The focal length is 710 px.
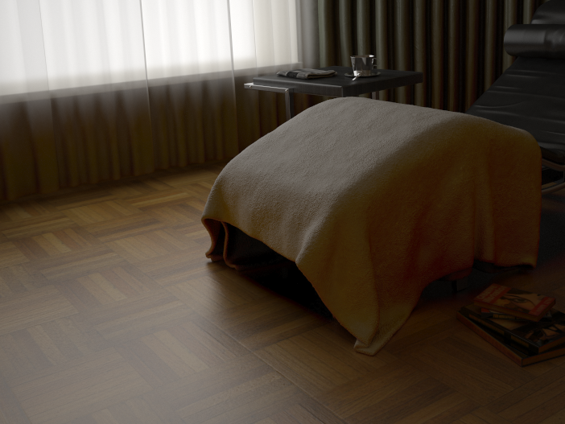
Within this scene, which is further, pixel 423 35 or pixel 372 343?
pixel 423 35

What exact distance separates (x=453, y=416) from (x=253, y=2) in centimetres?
261

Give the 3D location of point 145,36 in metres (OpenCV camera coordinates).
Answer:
(-0.64, -0.82, 3.33)

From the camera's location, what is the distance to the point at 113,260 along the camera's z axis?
8.13ft

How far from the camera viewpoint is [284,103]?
12.5ft

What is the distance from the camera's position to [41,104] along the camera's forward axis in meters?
3.09

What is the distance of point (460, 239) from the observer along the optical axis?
6.53 feet

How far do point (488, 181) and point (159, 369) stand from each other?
1030 millimetres

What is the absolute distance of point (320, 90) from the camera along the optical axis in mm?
2688

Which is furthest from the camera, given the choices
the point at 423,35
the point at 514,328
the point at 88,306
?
the point at 423,35

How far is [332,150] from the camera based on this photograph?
2.00m

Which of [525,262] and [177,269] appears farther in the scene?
[177,269]

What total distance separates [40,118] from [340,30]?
5.21ft

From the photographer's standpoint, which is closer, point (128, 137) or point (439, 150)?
point (439, 150)

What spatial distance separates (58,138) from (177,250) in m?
1.05

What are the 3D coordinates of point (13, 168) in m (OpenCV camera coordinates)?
(-1.15, -0.19, 3.10)

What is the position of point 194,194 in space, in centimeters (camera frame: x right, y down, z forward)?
(-39, -8, 320)

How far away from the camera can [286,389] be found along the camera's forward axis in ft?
5.38

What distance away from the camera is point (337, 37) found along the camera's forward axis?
379 cm

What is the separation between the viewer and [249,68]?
143 inches

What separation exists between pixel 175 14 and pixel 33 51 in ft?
2.22

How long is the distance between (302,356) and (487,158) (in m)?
0.78

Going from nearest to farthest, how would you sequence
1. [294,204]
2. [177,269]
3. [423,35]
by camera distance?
[294,204] < [177,269] < [423,35]
